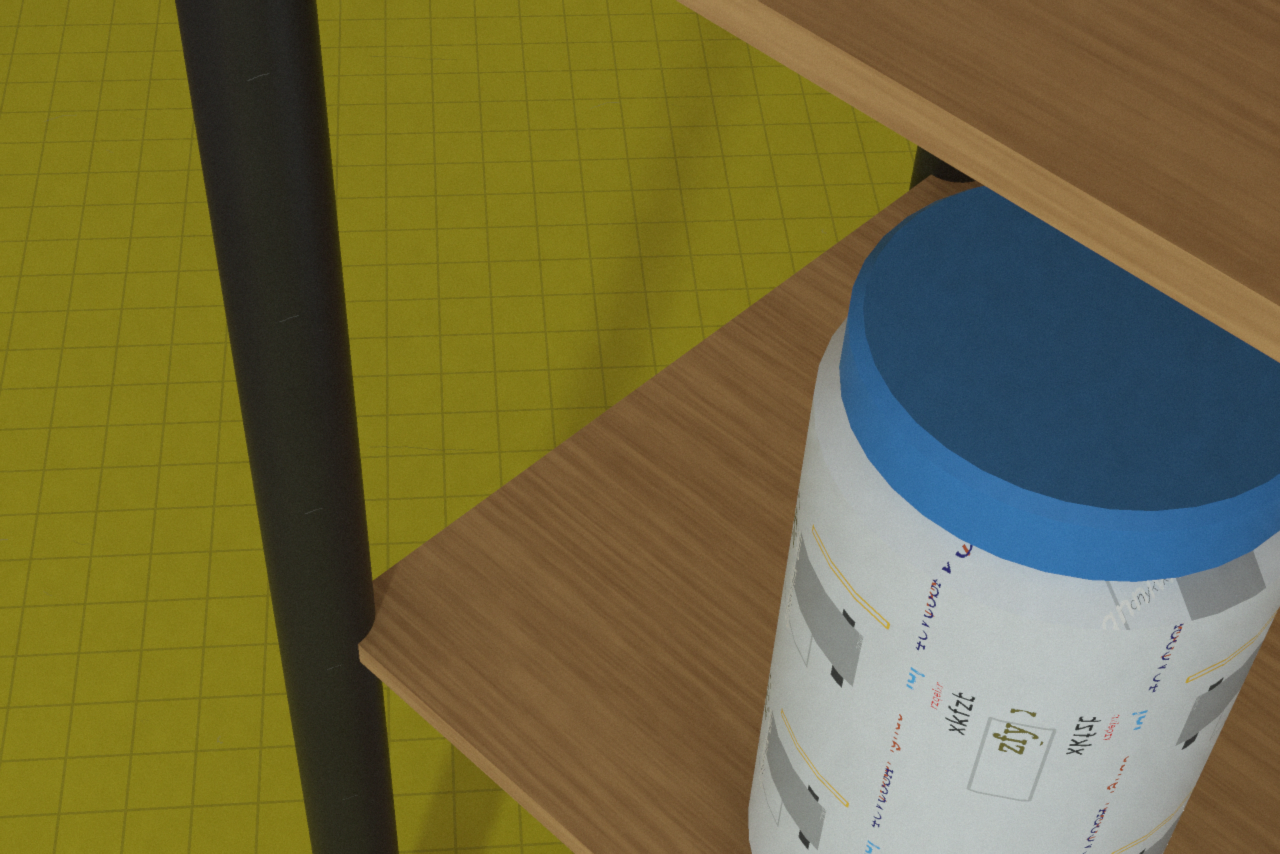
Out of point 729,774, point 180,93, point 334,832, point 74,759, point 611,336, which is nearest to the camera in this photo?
point 729,774

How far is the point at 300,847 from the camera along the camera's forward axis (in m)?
0.64

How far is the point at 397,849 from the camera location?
0.50m

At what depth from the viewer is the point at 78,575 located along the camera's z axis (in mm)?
709

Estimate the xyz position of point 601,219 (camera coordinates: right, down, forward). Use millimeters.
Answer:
(-17, -90, 850)

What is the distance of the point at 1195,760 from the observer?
31.9cm

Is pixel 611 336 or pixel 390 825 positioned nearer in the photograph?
pixel 390 825

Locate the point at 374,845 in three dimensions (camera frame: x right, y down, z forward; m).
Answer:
(-0.066, 0.104, 0.484)

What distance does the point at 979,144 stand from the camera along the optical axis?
0.21 metres

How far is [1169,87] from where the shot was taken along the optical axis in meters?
0.22

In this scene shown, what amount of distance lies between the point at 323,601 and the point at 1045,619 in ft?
0.59

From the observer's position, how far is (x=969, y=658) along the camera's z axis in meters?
0.29

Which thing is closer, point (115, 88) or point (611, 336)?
point (611, 336)

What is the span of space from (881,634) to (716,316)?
52.2 centimetres

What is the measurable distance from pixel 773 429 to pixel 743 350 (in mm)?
27

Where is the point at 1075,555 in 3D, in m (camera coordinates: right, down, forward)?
(0.060, 0.018, 0.269)

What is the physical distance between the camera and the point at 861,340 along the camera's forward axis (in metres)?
0.28

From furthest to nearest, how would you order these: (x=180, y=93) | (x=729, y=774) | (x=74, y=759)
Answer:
(x=180, y=93), (x=74, y=759), (x=729, y=774)

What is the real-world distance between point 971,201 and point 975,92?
0.09m

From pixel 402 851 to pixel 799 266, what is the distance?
12.63 inches

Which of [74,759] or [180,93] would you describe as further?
[180,93]

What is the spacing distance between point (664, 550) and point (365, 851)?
0.11m

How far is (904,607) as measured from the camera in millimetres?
288
